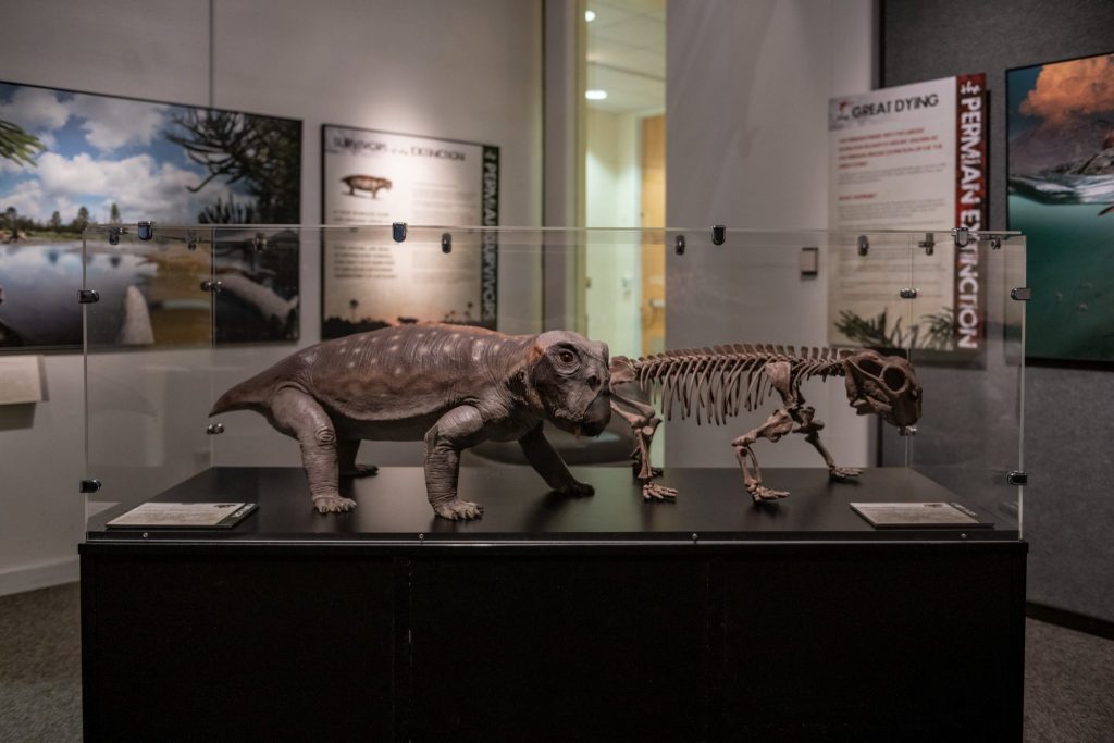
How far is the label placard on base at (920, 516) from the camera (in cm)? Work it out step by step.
Opposite edges: (850, 503), (990, 524)
True size ≈ 37.4 cm
Size in the image = √((990 − 850)² + (524 − 503)²) = 142 px
Focal length ≈ 940 px
Distance = focal length × true size ÷ size in the image = 940 × 37.4 ÷ 142 = 247.6 cm
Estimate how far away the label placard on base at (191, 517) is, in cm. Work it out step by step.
Opposite edges: (105, 524), (257, 504)
True size ≈ 39.5 cm
Size in the image = √((257 − 105)² + (524 − 504)²) = 153 px
Distance = focal length × true size ÷ size in the image = 940 × 39.5 ÷ 153 = 242.7 cm
